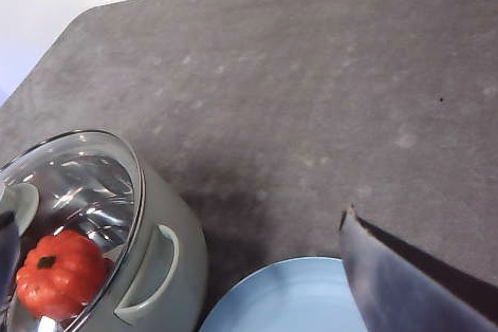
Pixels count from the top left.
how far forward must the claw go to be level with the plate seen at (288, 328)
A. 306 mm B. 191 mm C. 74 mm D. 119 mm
B.
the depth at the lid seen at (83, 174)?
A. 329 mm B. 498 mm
B.
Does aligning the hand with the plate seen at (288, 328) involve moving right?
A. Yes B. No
A.
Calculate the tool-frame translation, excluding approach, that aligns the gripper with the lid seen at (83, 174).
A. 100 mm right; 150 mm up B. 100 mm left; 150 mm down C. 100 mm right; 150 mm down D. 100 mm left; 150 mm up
B.
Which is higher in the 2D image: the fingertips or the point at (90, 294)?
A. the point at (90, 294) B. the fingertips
B.
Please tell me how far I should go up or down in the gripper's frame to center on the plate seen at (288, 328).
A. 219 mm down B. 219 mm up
A.
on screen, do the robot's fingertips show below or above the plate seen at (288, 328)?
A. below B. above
B.
